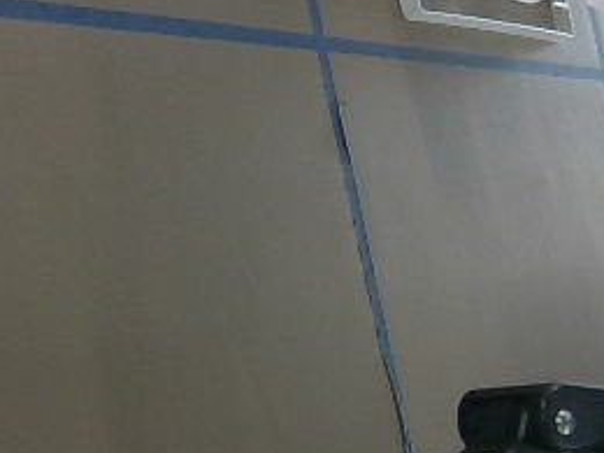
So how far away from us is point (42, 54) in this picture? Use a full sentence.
The z-distance from the camera to point (42, 54) is 49.7 cm.
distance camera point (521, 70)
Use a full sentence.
The image puts point (521, 70) at a depth of 86.6 cm.
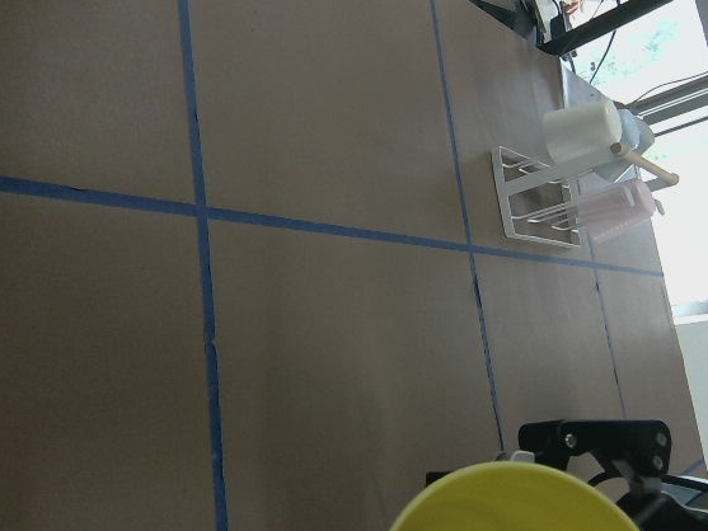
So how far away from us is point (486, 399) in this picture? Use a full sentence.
The z-distance from the camera to point (486, 399) is 70.6 cm.
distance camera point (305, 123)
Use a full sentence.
The image puts point (305, 123) at a depth of 57.6 cm.
